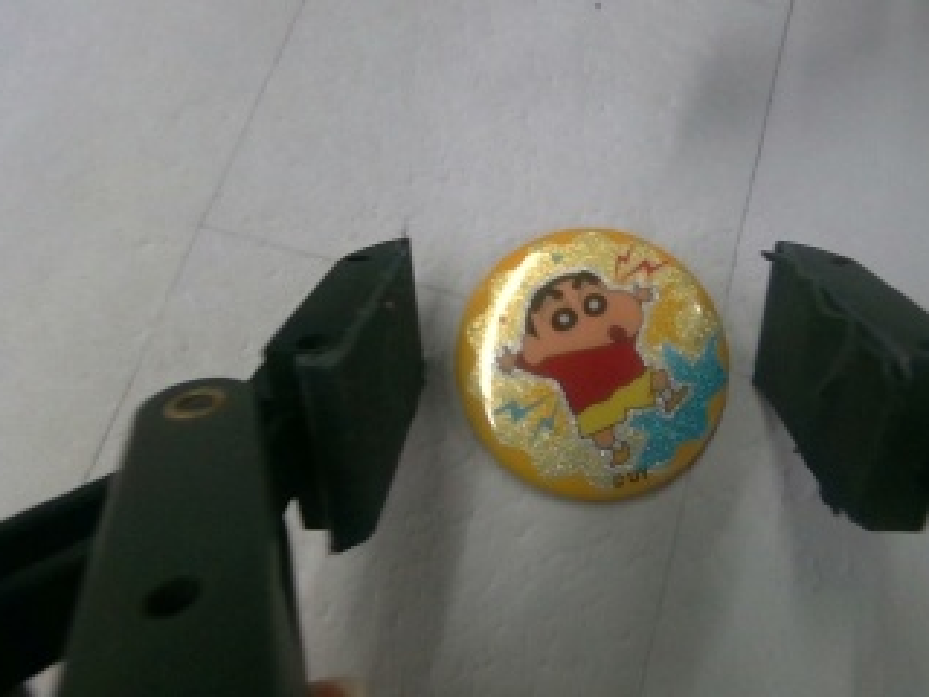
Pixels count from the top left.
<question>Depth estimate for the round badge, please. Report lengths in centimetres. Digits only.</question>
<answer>10.0</answer>
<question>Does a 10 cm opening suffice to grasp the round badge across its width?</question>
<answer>Yes</answer>
